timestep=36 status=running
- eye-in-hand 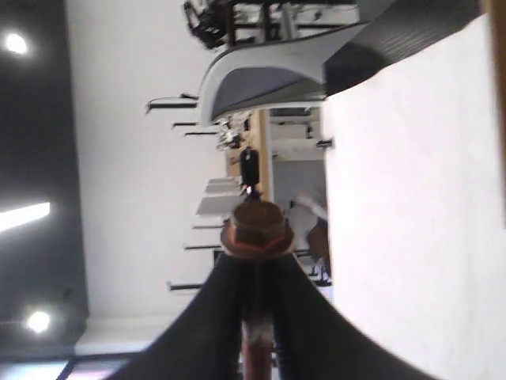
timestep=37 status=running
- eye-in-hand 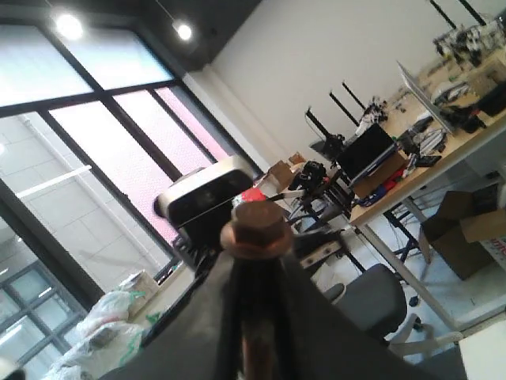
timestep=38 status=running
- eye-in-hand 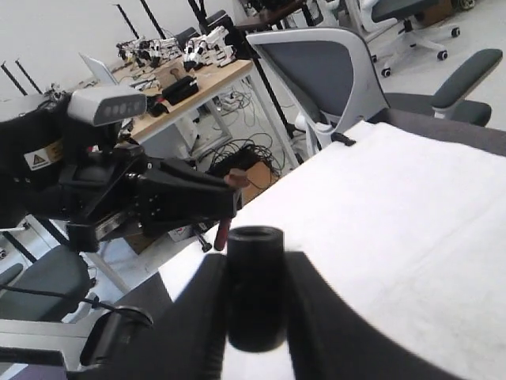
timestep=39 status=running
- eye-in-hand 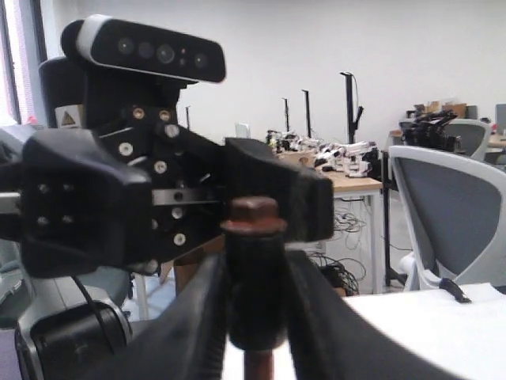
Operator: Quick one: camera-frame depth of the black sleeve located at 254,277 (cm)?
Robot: 10.7
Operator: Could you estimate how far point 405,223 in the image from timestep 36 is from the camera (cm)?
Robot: 44.7
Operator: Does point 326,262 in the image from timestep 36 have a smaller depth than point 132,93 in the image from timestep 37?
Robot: Yes
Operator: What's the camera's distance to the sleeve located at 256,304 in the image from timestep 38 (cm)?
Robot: 10.8
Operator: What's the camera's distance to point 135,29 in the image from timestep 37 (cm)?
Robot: 478.2
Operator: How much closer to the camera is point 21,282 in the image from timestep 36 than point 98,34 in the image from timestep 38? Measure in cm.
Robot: 57.1
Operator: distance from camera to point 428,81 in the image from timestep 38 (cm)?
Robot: 248.2
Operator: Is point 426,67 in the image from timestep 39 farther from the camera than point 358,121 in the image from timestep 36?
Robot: Yes
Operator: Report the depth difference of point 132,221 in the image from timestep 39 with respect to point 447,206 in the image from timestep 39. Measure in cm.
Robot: -91.9
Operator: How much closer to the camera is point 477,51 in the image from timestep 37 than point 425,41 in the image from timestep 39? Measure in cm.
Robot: 180.5
